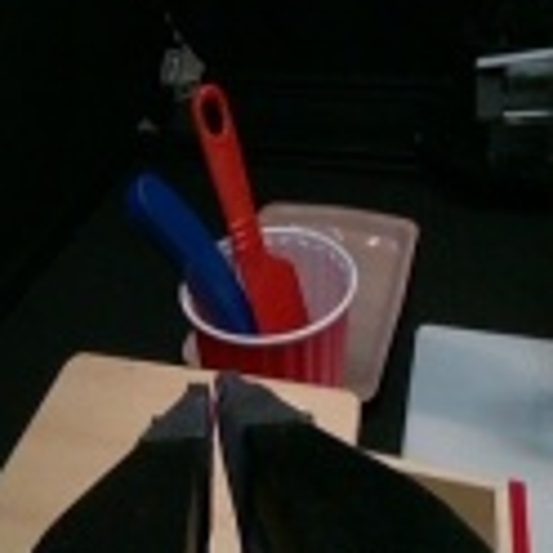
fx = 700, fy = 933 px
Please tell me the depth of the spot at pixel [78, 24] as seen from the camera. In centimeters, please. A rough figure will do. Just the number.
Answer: 72
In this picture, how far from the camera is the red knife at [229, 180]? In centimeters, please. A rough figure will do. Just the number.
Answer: 42
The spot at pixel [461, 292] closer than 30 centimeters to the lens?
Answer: Nope
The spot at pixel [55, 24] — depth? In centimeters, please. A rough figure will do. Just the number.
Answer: 68
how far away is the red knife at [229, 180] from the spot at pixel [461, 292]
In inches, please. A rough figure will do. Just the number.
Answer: 10
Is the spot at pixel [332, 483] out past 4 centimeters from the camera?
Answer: Yep
